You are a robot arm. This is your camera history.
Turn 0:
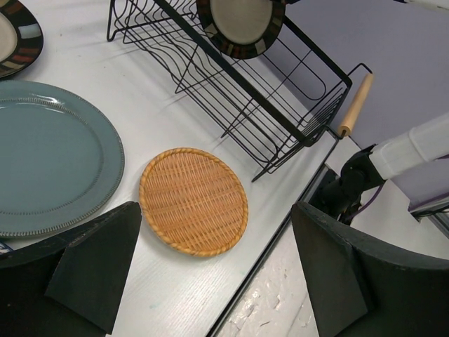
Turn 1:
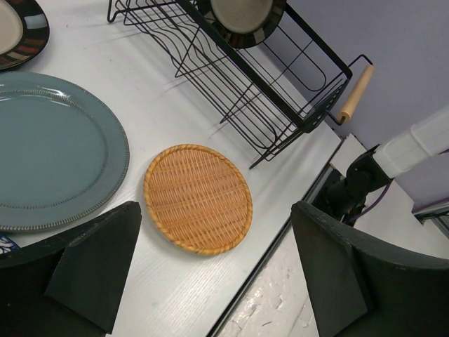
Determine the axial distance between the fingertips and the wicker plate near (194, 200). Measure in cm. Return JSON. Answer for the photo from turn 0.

{"answer_cm": 15.2}

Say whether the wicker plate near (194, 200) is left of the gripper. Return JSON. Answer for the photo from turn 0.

{"answer": true}

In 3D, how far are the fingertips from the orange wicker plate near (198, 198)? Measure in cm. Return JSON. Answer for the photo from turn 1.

{"answer_cm": 27.4}

